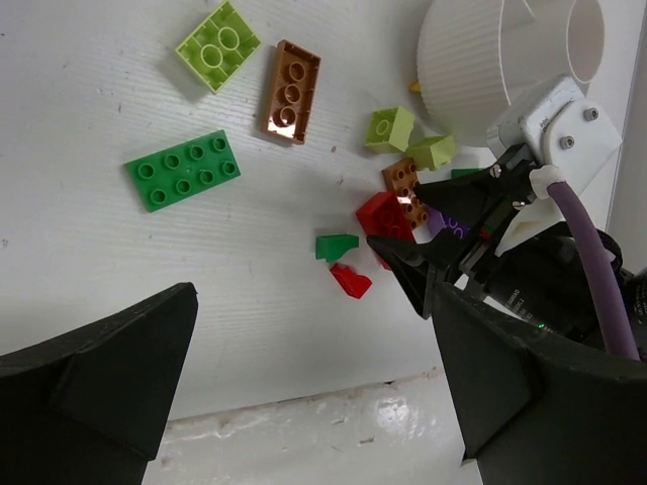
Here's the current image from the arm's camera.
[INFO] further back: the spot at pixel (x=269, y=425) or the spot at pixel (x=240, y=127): The spot at pixel (x=269, y=425)
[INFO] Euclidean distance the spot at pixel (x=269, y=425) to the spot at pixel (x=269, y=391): 28 millimetres
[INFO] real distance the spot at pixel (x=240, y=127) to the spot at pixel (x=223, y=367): 170 millimetres
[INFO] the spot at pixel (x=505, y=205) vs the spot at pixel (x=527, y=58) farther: The spot at pixel (x=527, y=58)
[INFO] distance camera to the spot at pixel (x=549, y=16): 281 millimetres
